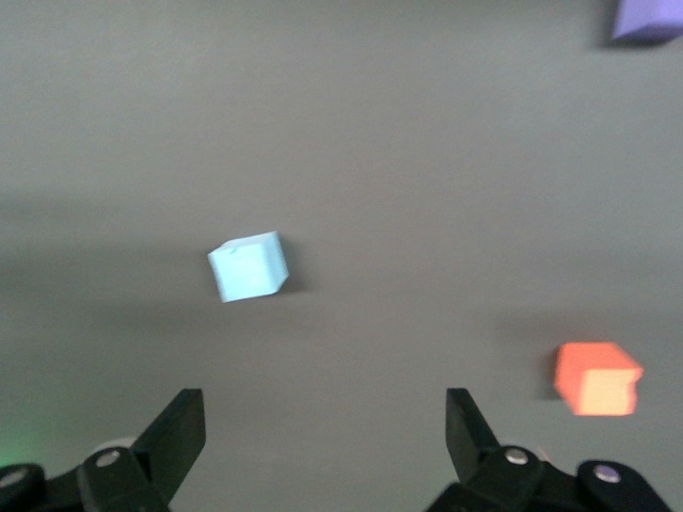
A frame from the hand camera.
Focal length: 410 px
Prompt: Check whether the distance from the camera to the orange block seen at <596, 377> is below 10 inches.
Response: Nope.

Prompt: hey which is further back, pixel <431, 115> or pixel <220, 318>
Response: Pixel <220, 318>.

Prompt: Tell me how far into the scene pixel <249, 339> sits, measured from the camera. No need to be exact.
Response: 22 inches.

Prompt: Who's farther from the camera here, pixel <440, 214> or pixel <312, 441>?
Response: Pixel <312, 441>.

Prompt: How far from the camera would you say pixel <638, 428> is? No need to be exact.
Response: 22 inches.

